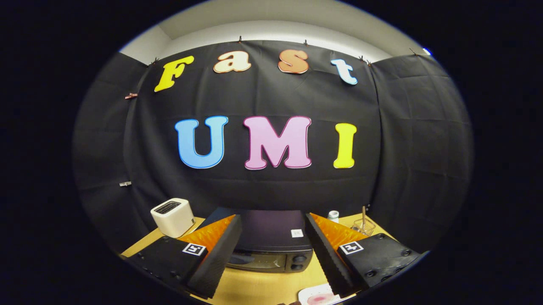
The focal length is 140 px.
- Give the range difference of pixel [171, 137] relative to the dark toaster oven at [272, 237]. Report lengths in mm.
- about 330 mm
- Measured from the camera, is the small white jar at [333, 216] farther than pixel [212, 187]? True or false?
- false
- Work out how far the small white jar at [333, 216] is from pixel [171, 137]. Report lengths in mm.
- about 936 mm
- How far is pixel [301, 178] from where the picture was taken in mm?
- about 772 mm
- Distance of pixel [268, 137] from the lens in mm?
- about 724 mm
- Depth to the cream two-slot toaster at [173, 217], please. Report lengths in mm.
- about 417 mm
